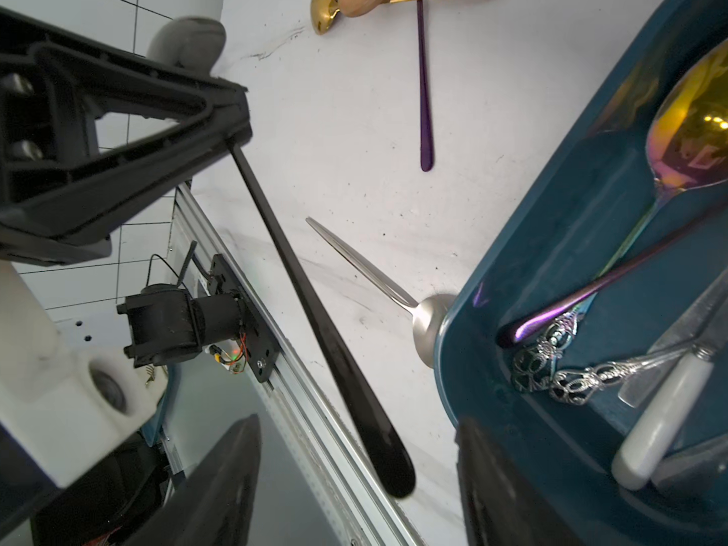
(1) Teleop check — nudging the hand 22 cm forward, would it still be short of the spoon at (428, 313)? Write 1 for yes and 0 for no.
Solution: 0
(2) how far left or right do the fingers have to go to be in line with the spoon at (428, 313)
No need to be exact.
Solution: Maybe 6 cm to the right.
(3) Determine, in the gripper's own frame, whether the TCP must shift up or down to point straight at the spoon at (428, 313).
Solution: Move the gripper down.
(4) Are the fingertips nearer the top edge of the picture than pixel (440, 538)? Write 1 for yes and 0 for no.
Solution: 1.
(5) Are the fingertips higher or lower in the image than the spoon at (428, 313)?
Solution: In the image, the fingertips appear lower than the spoon at (428, 313).
